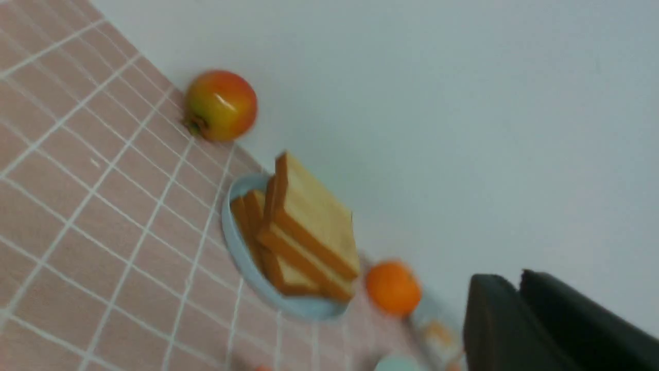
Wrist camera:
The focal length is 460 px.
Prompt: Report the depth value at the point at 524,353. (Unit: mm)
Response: Approximately 85 mm.

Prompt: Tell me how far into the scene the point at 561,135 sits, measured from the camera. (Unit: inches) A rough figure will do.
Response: Approximately 23 in.

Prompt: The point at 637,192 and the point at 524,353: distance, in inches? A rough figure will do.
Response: Approximately 26 in.

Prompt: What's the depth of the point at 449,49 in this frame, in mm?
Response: Approximately 533 mm.

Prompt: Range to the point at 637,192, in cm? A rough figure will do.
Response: Approximately 62 cm.

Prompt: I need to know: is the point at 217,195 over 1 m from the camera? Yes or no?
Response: No.

